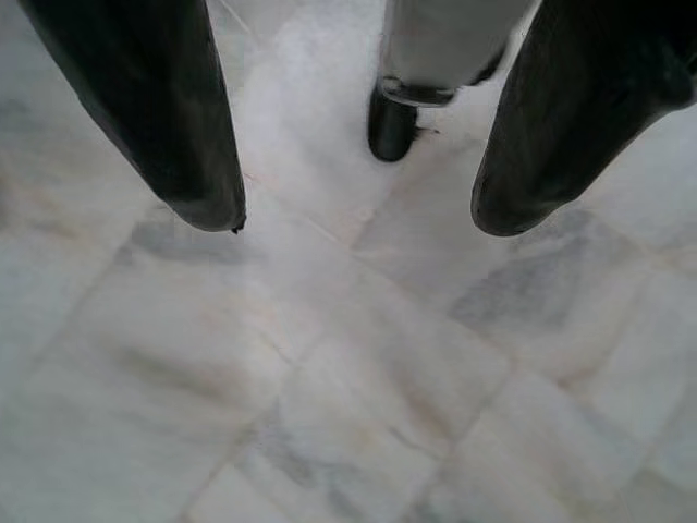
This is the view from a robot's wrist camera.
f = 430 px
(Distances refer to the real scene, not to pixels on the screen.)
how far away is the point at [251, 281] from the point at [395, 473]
approx. 36.9 cm

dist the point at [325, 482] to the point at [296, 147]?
approx. 50.7 cm

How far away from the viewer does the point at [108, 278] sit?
approx. 63.8 cm

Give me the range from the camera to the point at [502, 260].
approx. 64.4 cm

